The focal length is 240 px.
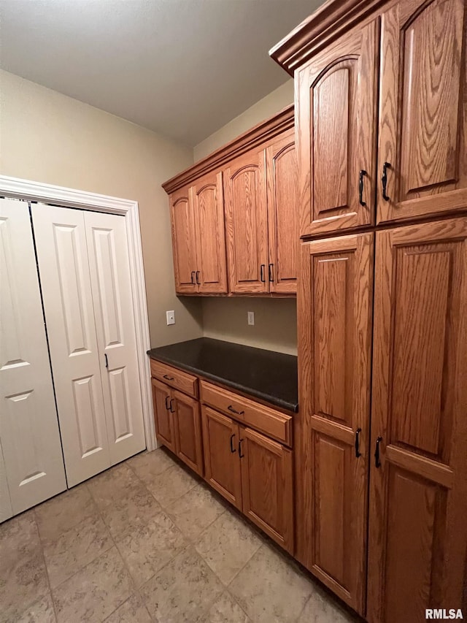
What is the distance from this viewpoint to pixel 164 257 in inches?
88.0

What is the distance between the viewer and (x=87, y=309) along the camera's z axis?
6.10 ft

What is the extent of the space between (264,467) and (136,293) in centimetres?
161

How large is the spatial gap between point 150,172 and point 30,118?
2.64 ft

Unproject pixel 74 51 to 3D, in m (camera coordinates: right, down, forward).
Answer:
(-0.88, -1.44, 1.35)

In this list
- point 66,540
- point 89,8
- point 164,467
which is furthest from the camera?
point 164,467

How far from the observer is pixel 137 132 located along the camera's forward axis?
201cm

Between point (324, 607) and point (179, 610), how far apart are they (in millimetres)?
676

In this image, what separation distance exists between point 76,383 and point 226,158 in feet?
6.44

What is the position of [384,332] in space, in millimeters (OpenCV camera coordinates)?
(513, 72, 831)

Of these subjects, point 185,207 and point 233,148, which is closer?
point 233,148

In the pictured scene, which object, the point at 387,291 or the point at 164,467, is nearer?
the point at 387,291

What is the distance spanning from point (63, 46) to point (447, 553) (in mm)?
2781

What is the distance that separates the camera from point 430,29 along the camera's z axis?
26.5 inches

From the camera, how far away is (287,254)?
1427 millimetres

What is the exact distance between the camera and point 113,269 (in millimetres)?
1971

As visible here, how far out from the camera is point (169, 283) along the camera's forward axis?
229 cm

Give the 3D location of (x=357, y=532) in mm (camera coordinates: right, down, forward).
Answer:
(495, 881, 976)

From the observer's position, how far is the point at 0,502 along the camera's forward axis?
5.20 feet

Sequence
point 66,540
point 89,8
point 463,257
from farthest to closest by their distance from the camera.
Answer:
point 66,540 → point 89,8 → point 463,257

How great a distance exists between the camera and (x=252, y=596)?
1.18 m

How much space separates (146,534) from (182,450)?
533 mm

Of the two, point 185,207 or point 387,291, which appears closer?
point 387,291
